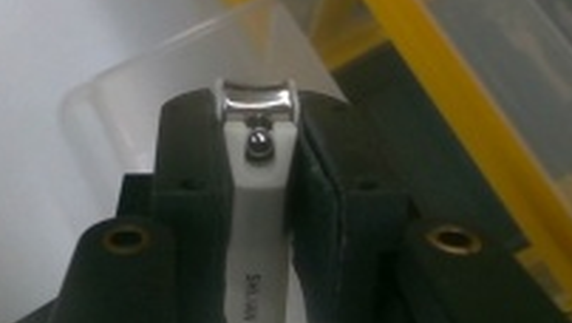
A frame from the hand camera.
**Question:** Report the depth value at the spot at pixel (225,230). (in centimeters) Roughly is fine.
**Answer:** Roughly 8 cm.

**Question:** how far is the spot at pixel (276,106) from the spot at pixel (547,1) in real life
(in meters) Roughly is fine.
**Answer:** Roughly 0.08 m.

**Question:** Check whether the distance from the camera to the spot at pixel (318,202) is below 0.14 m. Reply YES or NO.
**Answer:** YES.

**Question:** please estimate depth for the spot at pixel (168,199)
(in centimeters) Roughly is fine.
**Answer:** Roughly 8 cm.

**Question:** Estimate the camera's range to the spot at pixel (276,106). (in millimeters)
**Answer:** Roughly 97 mm.

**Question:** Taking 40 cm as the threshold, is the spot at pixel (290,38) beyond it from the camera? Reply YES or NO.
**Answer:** NO.

